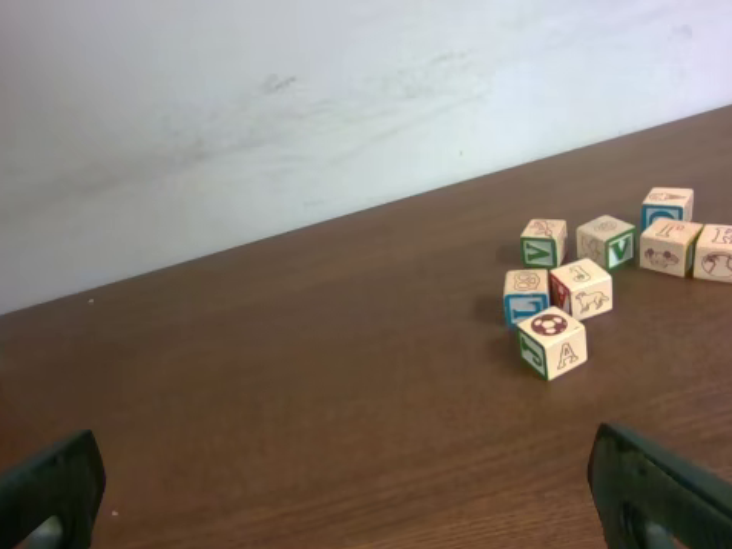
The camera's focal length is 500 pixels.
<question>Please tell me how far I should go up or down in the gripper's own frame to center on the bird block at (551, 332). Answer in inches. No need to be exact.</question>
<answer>4 inches down</answer>
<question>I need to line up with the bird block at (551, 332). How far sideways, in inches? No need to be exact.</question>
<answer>5 inches right</answer>
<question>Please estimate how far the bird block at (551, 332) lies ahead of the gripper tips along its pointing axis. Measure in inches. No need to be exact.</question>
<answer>8 inches</answer>
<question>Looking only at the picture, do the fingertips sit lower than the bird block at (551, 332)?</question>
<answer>yes</answer>
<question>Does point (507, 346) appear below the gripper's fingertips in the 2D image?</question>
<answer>no</answer>
